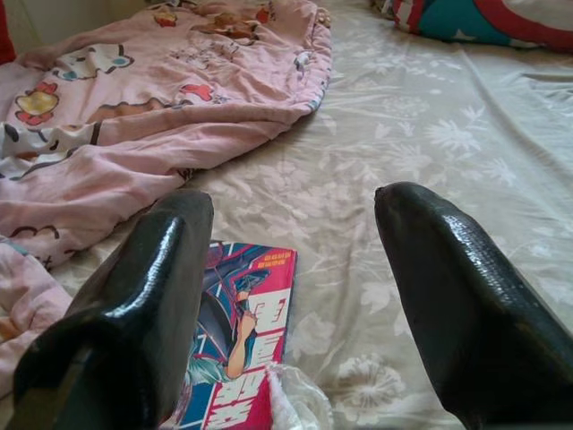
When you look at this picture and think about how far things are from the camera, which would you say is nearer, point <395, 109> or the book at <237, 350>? The book at <237, 350>
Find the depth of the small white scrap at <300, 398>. Approx. 291 mm
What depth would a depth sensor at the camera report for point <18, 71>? Approx. 783 mm
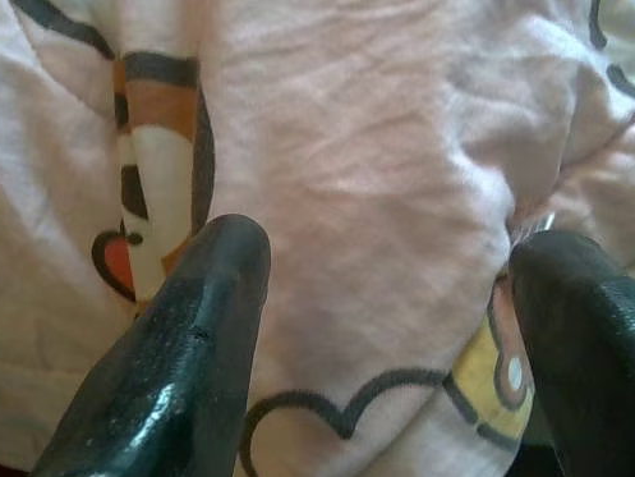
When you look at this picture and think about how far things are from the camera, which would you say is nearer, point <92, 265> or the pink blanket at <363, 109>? The pink blanket at <363, 109>
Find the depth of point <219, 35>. Approx. 159 mm
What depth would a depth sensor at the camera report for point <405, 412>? Approx. 139 mm
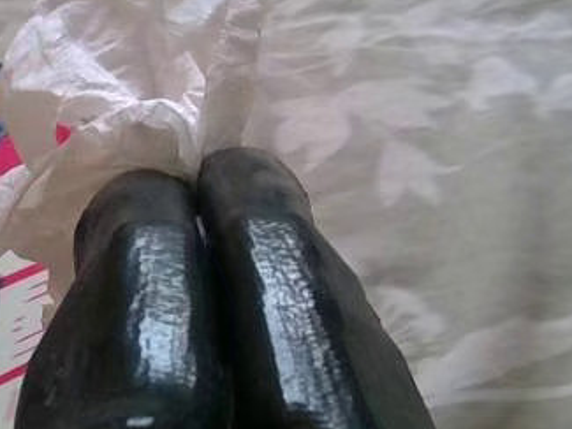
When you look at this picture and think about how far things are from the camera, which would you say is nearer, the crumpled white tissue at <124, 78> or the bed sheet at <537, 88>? The crumpled white tissue
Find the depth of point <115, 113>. Approx. 106 mm
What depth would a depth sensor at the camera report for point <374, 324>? Approx. 71 mm
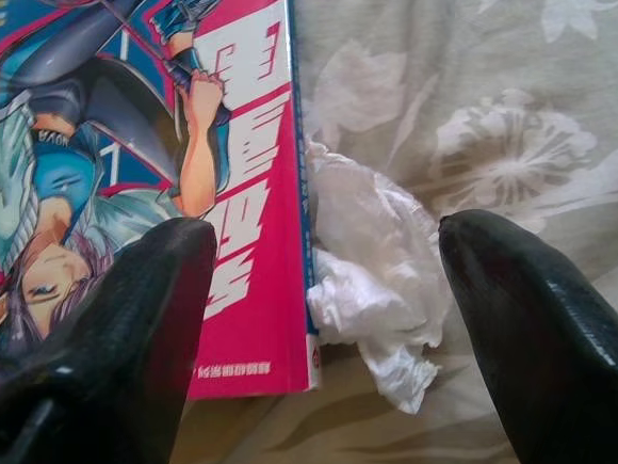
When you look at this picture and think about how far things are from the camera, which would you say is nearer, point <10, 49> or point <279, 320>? Point <279, 320>
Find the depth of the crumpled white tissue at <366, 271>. Approx. 139 mm
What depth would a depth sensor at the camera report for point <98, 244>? Approx. 155 mm
